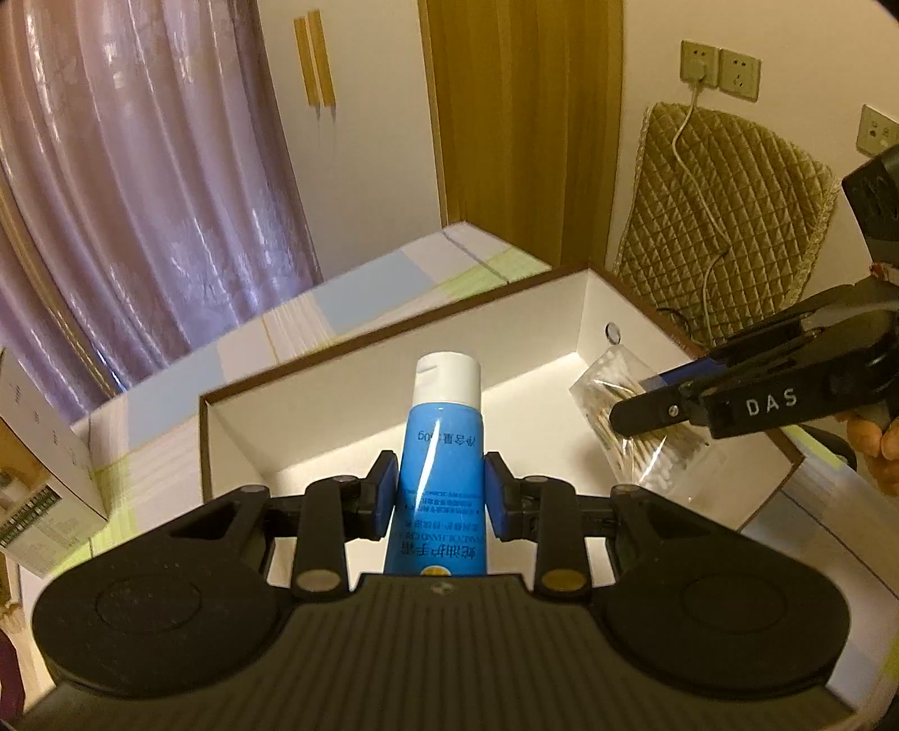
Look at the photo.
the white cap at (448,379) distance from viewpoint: 0.153 m
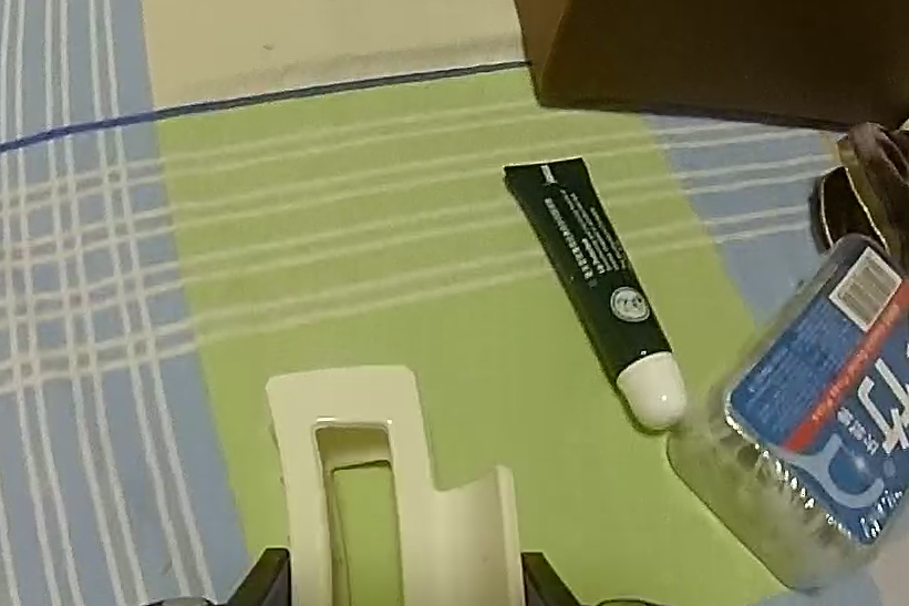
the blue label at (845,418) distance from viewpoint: 0.172 m
